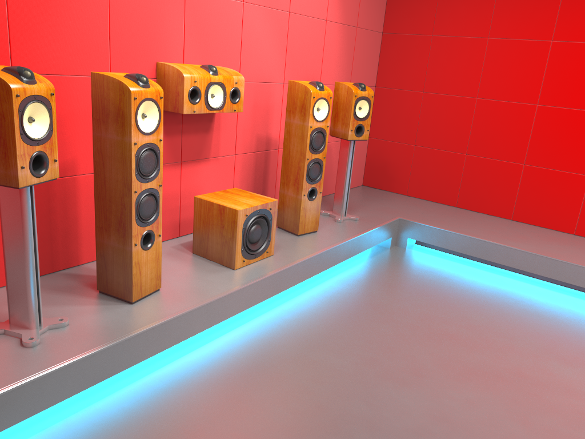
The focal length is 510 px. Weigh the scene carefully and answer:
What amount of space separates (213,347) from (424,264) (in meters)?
2.01

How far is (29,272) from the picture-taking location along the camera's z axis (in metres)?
2.00

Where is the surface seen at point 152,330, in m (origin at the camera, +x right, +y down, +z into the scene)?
(-0.61, 0.49, 2.23)

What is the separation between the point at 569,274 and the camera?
11.6 feet

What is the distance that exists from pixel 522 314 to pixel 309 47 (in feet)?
8.11

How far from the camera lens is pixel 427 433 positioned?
209 cm

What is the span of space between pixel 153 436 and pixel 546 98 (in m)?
3.86

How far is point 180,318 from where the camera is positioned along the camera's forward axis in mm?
2355

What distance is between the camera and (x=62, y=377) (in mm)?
1904

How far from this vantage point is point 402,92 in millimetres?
4842

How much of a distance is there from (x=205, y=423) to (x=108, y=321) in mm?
626

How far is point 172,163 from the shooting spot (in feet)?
10.3

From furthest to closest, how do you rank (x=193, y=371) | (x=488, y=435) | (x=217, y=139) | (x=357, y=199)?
(x=357, y=199) → (x=217, y=139) → (x=193, y=371) → (x=488, y=435)

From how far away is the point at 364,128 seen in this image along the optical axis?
12.5ft

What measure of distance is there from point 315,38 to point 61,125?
2217 mm

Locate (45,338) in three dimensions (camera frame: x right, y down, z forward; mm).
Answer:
(-1006, 483, 2063)

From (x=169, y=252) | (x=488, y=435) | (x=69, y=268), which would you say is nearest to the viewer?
(x=488, y=435)

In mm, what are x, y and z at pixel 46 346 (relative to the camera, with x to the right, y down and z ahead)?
(-973, 503, 2005)

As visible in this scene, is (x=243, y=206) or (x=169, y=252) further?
(x=169, y=252)

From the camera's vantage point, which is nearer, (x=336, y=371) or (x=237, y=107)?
(x=336, y=371)

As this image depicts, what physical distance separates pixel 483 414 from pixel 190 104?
2.14 metres

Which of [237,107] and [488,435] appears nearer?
[488,435]

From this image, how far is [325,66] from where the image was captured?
13.8 feet
